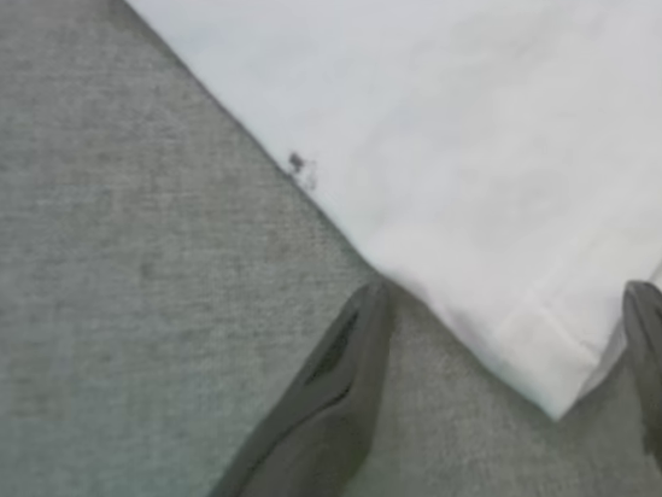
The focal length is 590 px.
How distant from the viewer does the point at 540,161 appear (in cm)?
11.4

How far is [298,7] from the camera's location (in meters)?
0.136

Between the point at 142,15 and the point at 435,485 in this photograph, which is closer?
the point at 435,485

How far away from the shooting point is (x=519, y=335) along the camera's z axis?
94mm

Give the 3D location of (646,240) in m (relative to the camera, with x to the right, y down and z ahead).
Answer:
(0.060, -0.002, 0.104)

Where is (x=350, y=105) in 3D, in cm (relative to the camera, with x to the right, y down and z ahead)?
(0.4, -2.9, 12.3)

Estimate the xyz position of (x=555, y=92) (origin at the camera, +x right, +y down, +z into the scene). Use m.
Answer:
(0.048, -0.035, 0.122)

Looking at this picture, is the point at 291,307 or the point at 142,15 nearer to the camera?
the point at 291,307

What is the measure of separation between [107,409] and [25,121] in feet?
0.182

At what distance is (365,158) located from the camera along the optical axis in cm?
11.7

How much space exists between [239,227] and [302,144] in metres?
0.021

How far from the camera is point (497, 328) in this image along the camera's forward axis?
0.315ft

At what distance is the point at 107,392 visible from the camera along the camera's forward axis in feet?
0.319

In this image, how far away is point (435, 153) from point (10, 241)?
0.072m

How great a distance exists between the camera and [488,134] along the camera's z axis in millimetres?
118

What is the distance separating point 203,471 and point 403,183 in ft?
0.191

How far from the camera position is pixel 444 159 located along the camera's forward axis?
116 millimetres

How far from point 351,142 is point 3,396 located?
0.068m

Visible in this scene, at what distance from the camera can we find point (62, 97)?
123mm

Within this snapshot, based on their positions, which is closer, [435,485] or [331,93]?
[435,485]

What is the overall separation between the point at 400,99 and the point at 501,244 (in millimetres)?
38
